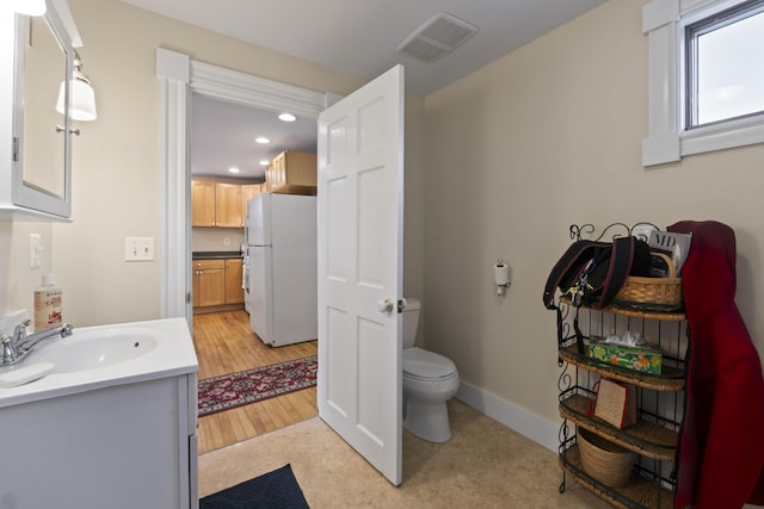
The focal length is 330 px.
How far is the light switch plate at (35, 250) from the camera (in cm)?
129.8
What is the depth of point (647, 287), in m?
1.24
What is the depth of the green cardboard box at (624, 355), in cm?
135.4
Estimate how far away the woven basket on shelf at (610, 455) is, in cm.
140.4
